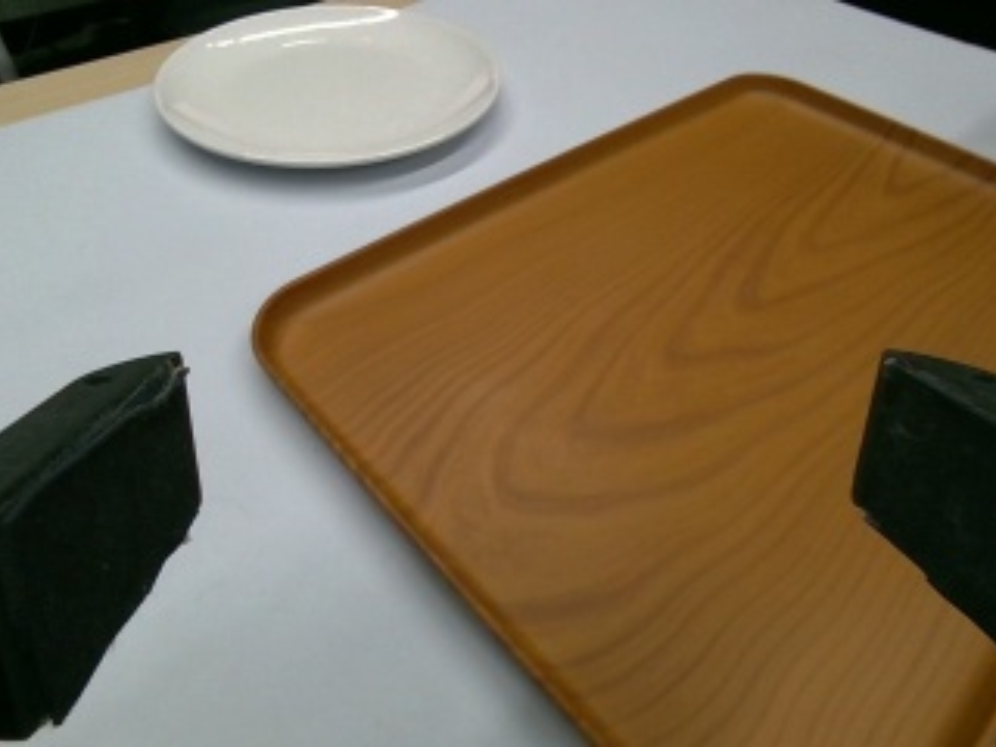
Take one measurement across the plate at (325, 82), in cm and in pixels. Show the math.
Real size ≈ 19.7 cm
Edges: (154, 85), (499, 85)
Size in pixels = 499 - 154 = 345 px
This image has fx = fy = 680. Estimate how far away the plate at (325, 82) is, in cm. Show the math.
Distance from the camera = focal length * real size / size in pixels = 680 * 19.7 / 345 = 38.8 cm
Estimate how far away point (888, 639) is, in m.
0.200
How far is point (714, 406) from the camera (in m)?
0.256
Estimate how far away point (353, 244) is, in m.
0.316
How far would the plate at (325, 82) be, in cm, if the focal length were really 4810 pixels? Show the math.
Distance from the camera = focal length * real size / size in pixels = 4810 * 19.7 / 345 = 274.7 cm
